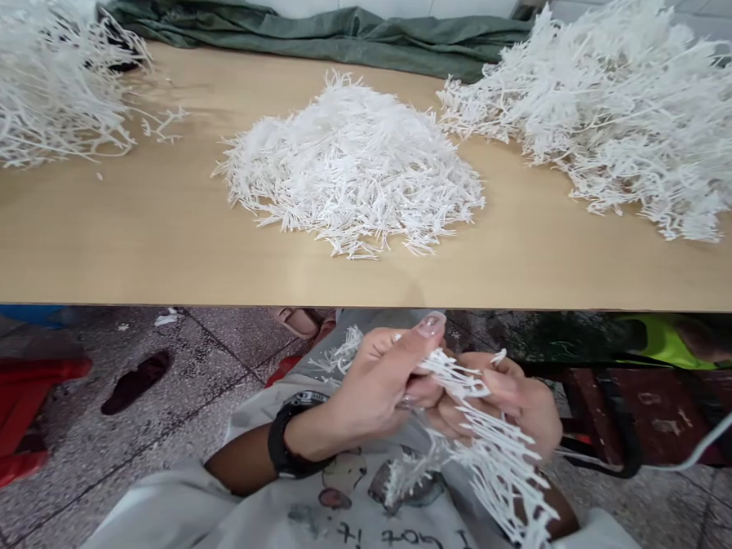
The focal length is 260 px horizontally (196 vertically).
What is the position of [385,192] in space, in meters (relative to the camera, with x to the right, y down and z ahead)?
(0.019, -0.110, 0.257)

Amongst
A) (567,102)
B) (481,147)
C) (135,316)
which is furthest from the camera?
(135,316)

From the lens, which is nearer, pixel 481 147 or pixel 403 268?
pixel 403 268

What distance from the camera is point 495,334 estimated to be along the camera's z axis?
1089 mm

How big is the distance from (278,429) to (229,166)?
350 millimetres

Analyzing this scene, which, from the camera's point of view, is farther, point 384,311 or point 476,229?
point 384,311

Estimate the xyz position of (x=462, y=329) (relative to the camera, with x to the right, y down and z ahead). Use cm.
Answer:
(39.1, 29.3, 106.3)

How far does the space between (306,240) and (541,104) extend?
369 millimetres

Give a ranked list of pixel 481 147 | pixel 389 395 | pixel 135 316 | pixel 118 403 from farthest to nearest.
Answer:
pixel 135 316 → pixel 118 403 → pixel 481 147 → pixel 389 395

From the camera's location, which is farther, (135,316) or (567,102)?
(135,316)

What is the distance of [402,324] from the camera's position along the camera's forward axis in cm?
38.5

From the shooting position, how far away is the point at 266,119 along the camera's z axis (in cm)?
28.8

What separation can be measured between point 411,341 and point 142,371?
110.5cm

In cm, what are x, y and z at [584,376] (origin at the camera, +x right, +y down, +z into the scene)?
(42.4, 26.0, 52.3)

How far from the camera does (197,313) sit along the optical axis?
0.98 metres

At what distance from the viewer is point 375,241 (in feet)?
0.92

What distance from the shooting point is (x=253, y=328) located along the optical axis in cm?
97.1

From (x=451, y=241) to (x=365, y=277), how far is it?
0.12 metres

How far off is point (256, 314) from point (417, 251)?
88.9 centimetres

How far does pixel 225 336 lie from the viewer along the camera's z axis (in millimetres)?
948

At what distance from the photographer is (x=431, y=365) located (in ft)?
0.46

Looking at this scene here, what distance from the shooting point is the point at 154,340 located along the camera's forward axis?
91.2 cm

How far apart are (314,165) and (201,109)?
251mm
